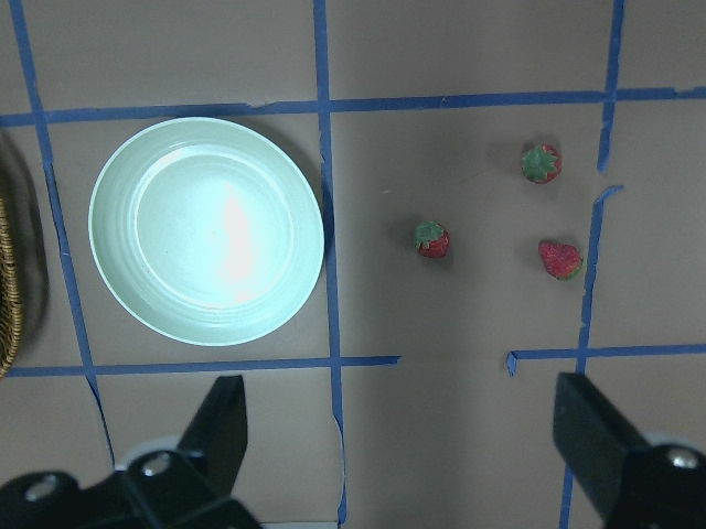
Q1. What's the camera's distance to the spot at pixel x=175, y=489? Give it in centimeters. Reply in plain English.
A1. By my estimate, the spot at pixel x=175, y=489 is 9.2 cm from the camera.

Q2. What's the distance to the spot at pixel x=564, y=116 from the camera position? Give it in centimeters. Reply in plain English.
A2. The spot at pixel x=564, y=116 appears at a camera distance of 43.5 cm.

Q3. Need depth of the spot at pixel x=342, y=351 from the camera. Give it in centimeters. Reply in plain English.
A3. The camera sees the spot at pixel x=342, y=351 at a depth of 49.8 cm.

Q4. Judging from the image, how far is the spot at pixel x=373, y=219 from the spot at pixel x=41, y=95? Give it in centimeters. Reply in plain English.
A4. Going straight from the spot at pixel x=373, y=219 to the spot at pixel x=41, y=95 covers 29.6 cm.

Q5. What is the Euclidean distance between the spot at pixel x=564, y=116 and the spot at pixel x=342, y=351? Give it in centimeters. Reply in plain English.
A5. Taking depth into account, the spot at pixel x=564, y=116 and the spot at pixel x=342, y=351 are 28.9 cm apart.

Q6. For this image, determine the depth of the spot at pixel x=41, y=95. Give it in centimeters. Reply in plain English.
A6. In camera coordinates, the spot at pixel x=41, y=95 has a depth of 42.6 cm.

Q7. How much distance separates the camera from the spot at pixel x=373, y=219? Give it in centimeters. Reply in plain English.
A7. The picture puts the spot at pixel x=373, y=219 at a depth of 46.0 cm.

